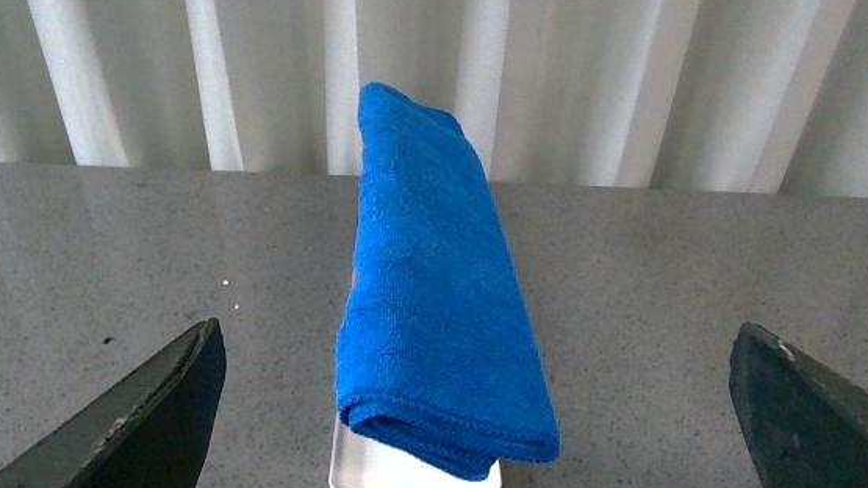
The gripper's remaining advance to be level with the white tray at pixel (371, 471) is 7.1 inches.
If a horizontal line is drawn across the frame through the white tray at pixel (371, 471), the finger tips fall above it.
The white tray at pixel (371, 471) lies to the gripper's left.
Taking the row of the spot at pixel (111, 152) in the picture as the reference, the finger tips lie below it.
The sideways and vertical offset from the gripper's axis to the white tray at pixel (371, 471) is 1.4 inches left and 10.4 inches down.
